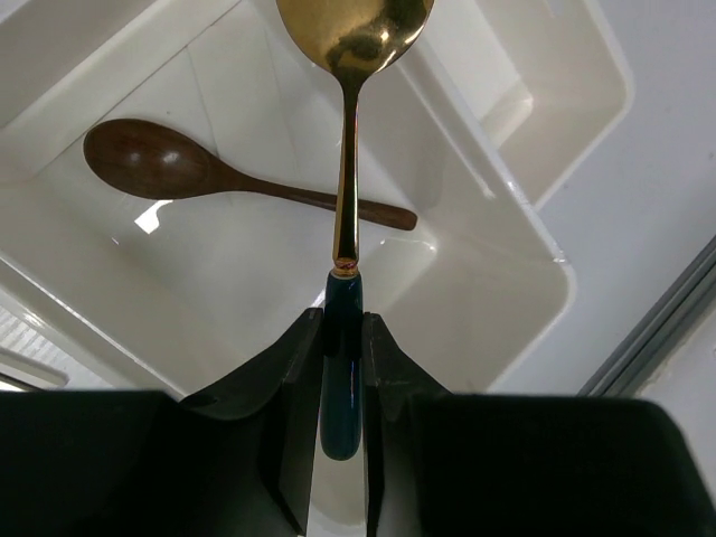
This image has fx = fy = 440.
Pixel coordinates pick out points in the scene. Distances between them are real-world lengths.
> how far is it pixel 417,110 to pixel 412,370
117 mm
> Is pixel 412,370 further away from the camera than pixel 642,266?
no
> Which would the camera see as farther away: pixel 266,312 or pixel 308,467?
pixel 266,312
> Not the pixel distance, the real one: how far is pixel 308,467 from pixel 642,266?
320 mm
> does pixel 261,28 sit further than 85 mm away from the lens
yes
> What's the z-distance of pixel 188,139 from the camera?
194 mm
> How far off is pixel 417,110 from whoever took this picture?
173 mm
